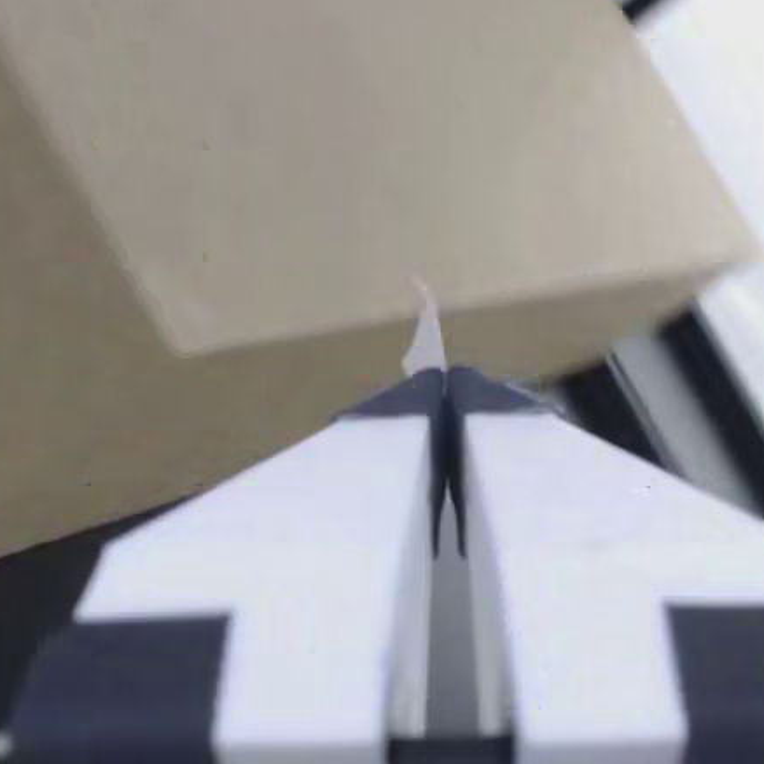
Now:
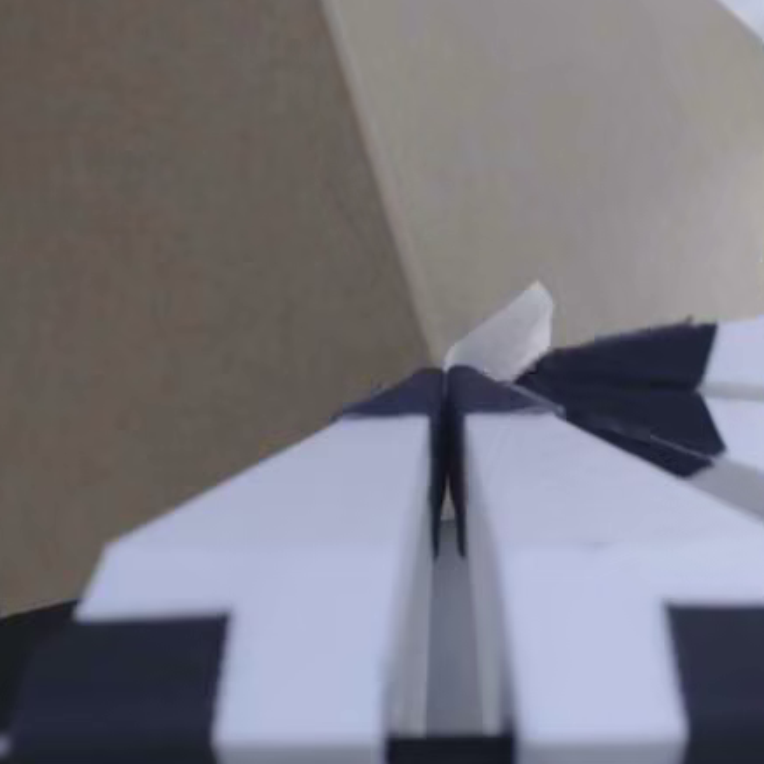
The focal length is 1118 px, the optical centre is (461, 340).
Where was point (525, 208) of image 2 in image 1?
[248, 148]
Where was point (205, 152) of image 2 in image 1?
out of view
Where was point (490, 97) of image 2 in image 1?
[199, 57]
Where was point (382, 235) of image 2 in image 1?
[82, 196]
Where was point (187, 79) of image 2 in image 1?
out of view
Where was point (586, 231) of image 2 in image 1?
[326, 157]
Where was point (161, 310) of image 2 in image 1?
out of view
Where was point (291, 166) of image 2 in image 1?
[3, 155]
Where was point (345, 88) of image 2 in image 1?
[28, 78]
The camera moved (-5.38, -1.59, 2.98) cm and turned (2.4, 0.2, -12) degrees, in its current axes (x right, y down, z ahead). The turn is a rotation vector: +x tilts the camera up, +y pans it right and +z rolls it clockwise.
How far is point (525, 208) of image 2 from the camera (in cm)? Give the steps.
In image 1: (248, 148)
Lens distortion: small
Without the rotation = (248, 148) rotated by (-2.4, -0.2, 12) degrees = (285, 155)
Parallax in x = 285 - 525 = -240 px
Pixels from centre = 285 - 461 = -176 px
Depth = (focal length · move right - pixels from centre · move ahead) / parallax = (1118 · (-5.38) - (-176) · 2.98) / (-240) = (-6014.84 - (-524.48)) / (-240) = -5490.36 / (-240) = 22.9 cm
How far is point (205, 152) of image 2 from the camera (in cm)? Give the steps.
In image 1: out of view, so can't triangulate
Estimated depth ≈ 20.2 cm
